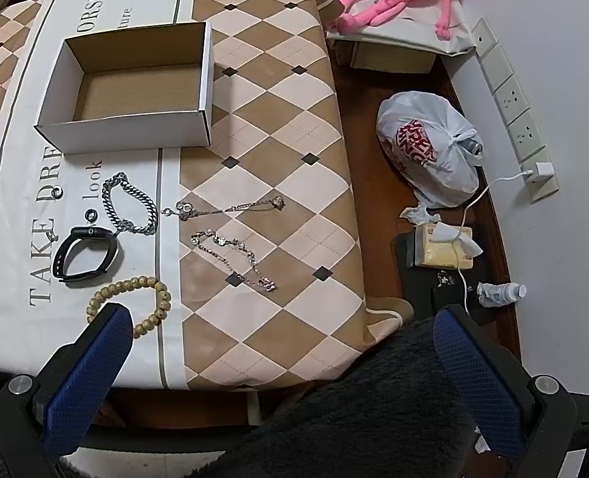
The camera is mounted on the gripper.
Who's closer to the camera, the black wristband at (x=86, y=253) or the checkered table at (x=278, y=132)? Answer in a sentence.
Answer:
The black wristband is the nearer one.
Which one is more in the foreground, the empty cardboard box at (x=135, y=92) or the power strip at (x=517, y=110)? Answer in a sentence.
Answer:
The nearer one is the empty cardboard box.
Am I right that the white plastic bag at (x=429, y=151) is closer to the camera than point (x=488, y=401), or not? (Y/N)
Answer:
N
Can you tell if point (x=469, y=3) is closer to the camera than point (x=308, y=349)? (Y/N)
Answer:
N
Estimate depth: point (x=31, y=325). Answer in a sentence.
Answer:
The depth is 30 centimetres.
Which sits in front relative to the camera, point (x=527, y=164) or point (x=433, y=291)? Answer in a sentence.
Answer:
I'd say point (x=527, y=164).
